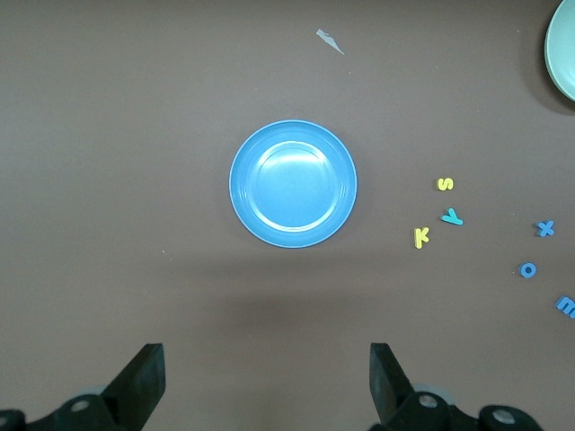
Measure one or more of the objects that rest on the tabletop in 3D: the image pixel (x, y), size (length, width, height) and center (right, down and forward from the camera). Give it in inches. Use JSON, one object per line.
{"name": "blue plate", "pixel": [293, 183], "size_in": [7.6, 7.6, 0.8], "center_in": [0.4, -1.9, 21.8]}

